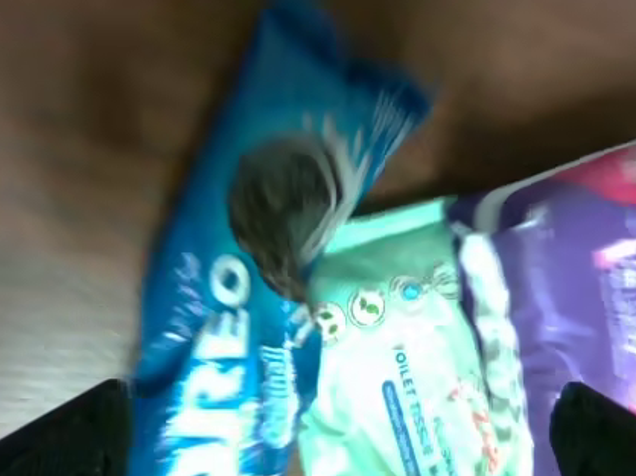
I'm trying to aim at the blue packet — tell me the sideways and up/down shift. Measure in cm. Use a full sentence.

Depth aside, aligning with the blue packet needs a move of 0.4 centimeters to the left and 4.1 centimeters up.

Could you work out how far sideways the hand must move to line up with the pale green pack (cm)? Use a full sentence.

The left-right offset of the pale green pack with respect to the end effector is 2.7 centimeters to the right.

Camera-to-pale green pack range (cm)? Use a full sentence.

Relative to the camera, the pale green pack sits at a depth of 17.1 centimeters.

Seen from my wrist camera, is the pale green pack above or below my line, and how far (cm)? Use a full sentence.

To bring the jaws onto the pale green pack vertically in the wrist view, the gripper should travel 6.7 centimeters down.

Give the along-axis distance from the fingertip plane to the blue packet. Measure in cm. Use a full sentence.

The remaining forward travel before the fingers are even with the blue packet is 7.2 centimeters.

